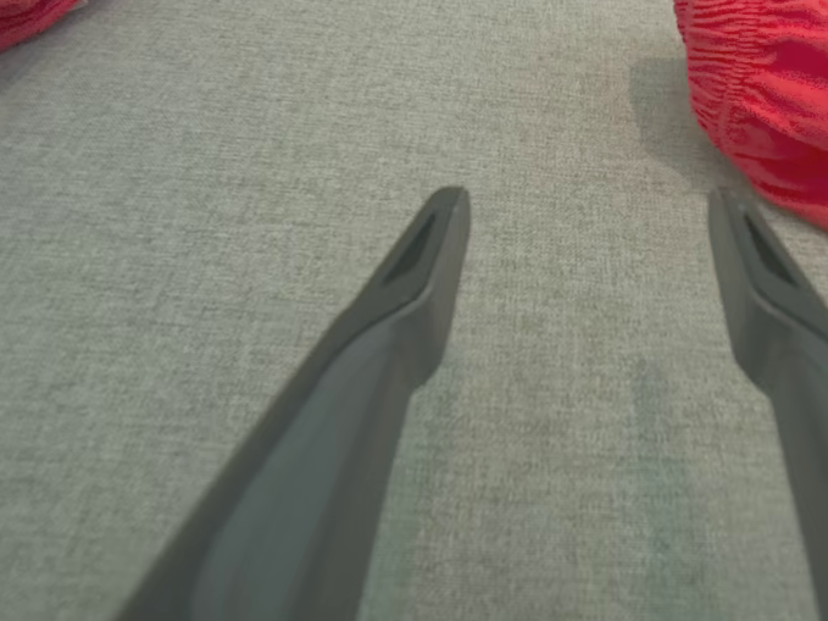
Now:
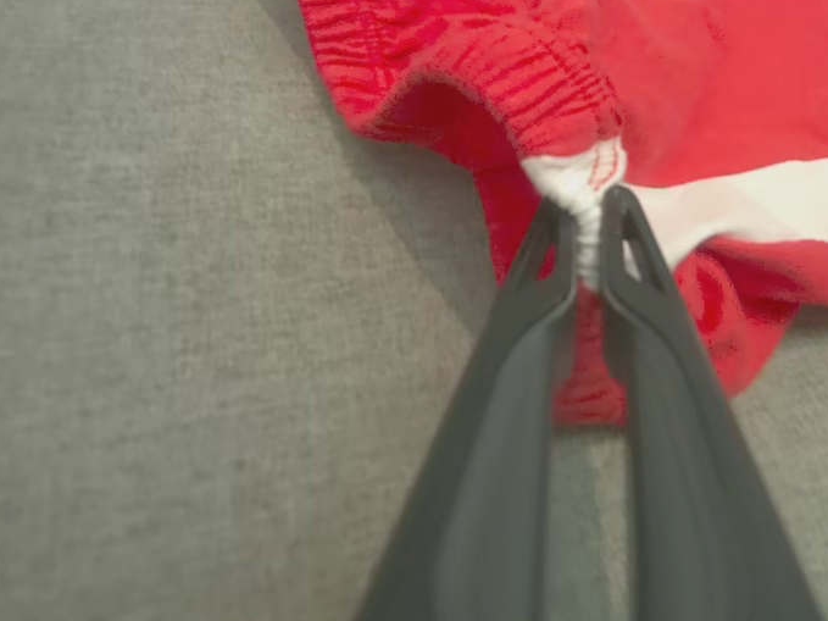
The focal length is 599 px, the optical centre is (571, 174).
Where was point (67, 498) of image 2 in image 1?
[598, 15]
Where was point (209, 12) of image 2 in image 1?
out of view
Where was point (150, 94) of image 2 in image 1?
out of view
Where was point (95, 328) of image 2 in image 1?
out of view
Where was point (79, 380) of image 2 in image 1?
out of view
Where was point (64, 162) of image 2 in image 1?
out of view
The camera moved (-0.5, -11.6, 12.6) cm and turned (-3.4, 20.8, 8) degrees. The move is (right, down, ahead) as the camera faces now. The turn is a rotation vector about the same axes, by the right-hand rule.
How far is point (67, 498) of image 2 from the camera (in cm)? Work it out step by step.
Same point in image 1: (598, 15)
Lens distortion: too large to triangulate
Depth: about 8.4 cm
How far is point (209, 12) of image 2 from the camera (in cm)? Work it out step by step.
Same point in image 1: out of view, so can't triangulate
Depth: about 17.0 cm
